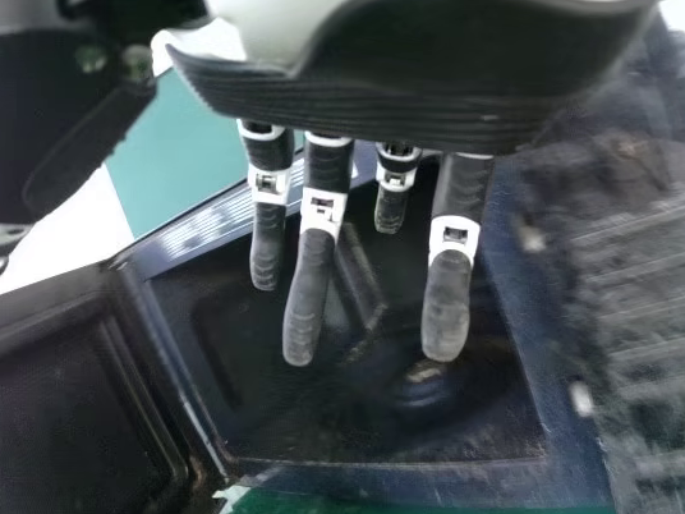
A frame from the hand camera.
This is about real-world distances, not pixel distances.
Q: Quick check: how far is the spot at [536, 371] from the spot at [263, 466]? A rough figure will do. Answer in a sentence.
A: I'd say 27 centimetres.
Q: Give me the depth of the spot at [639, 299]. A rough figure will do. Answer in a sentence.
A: It's 16 centimetres away.
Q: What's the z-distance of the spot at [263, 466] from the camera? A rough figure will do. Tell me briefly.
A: Looks like 40 centimetres.
